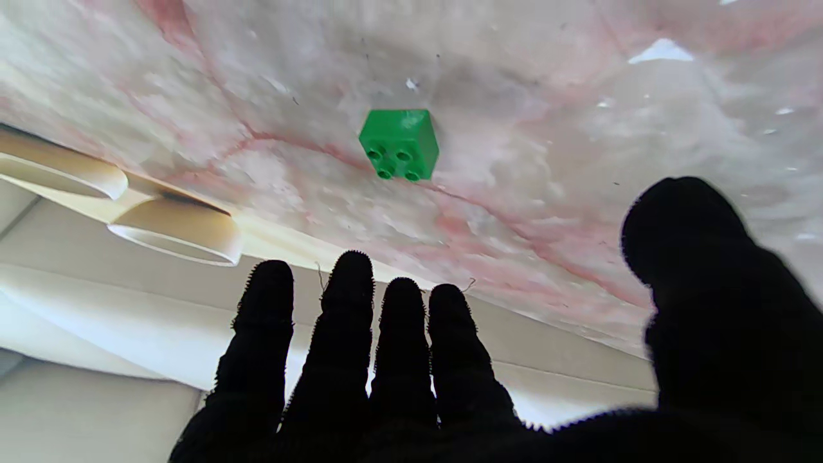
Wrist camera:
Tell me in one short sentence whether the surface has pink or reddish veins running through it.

Yes, pink and reddish veins run through the surface.

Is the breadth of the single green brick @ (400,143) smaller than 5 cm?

yes

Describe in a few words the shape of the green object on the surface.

Block-shaped with four round studs

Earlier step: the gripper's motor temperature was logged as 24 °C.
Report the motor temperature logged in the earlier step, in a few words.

24 °C

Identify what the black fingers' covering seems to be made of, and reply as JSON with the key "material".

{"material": "fabric"}

